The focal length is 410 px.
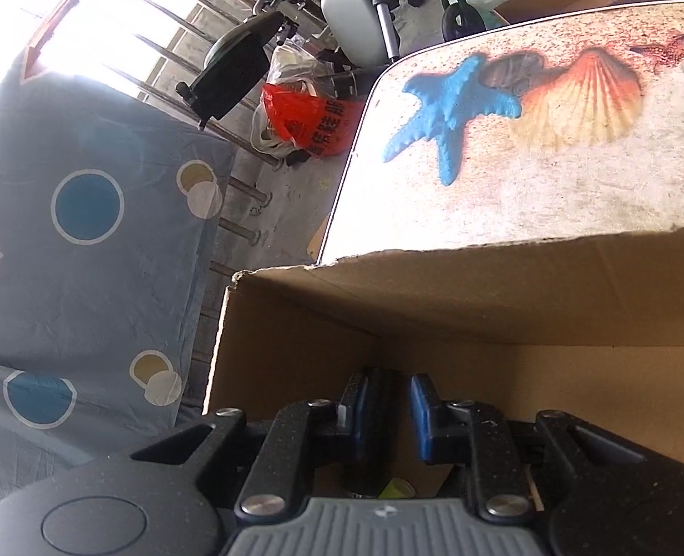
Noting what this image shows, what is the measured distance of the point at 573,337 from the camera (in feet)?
0.523

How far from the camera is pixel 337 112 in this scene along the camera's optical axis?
110.7cm

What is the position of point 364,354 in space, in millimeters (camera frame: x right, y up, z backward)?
(13, -45, -242)

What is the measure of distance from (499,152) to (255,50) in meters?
0.785

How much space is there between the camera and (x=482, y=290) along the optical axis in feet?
0.439

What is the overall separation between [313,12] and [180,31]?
1.633ft

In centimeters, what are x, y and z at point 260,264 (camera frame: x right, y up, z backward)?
(-27.3, 4.6, -136.9)

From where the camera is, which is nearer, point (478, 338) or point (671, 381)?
point (671, 381)

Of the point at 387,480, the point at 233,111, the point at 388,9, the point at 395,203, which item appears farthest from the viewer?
the point at 233,111

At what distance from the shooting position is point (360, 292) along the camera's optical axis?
16.9 cm

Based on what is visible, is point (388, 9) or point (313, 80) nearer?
point (388, 9)

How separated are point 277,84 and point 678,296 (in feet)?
3.953

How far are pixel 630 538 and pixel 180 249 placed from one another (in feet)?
4.329

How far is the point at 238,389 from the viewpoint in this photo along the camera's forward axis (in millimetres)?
167

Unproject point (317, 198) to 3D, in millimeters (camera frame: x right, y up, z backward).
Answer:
(-78, 243, -1252)

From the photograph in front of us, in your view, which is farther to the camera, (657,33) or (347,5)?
(347,5)

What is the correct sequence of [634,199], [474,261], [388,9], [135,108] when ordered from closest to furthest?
[474,261]
[634,199]
[388,9]
[135,108]

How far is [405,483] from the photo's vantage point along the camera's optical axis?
8.16 inches

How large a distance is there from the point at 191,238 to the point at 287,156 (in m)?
0.451

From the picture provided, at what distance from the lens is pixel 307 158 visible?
1.378 metres

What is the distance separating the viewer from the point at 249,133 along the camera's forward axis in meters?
1.430

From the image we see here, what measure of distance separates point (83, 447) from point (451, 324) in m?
1.231

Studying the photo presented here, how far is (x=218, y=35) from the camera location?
134.1 cm
